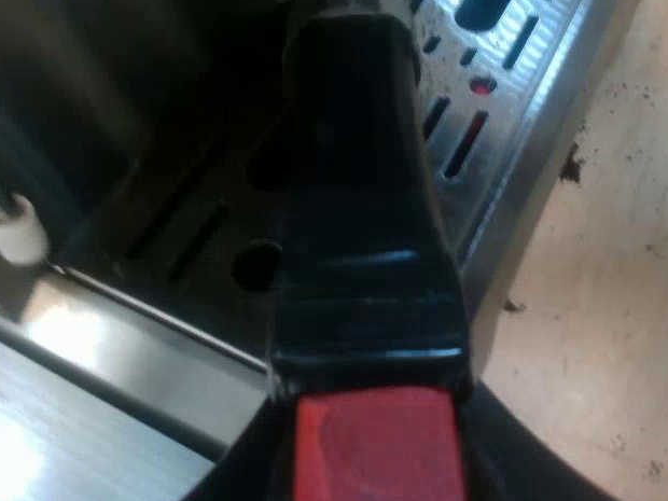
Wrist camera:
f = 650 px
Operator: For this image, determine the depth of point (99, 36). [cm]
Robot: 19.7 centimeters.
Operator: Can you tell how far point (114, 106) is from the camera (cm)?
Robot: About 21.3 centimeters.
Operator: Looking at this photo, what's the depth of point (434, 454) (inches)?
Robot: I'd say 3.0 inches.
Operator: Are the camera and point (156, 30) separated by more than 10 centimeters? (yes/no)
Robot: yes
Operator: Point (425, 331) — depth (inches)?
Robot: 3.3 inches.
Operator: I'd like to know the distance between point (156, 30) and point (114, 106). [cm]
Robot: My estimate is 2.9 centimeters.
